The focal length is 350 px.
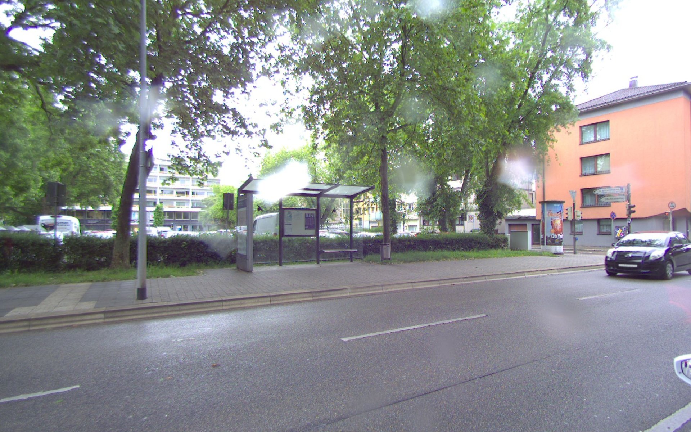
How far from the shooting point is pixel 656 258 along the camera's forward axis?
442 inches

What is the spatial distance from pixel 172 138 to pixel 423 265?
11606 millimetres

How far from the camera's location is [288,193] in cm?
1299

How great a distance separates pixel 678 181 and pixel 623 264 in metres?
22.1

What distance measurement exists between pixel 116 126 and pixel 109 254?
12962 mm

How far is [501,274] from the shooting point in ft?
38.1

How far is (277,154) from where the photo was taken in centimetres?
4401

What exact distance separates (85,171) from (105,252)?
49.6 metres

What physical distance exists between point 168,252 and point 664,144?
34.9m

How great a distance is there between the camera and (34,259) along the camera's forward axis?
1111cm

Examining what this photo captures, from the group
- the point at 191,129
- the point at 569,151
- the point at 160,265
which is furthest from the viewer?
the point at 569,151

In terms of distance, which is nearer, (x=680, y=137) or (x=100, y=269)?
(x=100, y=269)

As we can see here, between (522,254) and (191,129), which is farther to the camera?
(522,254)

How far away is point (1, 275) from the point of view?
9.19 metres

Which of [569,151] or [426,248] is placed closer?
[426,248]

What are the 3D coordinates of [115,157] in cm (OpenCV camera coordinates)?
(-3239, -816, 4933)

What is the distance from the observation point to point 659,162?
90.9 ft

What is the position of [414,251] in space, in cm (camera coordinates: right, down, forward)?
(288, 137, 1534)

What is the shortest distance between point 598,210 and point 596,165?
153 inches

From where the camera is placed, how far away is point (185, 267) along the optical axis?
1108cm

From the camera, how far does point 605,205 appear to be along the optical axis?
30736 mm

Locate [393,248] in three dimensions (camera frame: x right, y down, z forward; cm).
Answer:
(232, 145, 1808)

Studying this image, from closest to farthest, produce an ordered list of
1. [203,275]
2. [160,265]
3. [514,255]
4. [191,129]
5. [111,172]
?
[203,275], [160,265], [191,129], [514,255], [111,172]
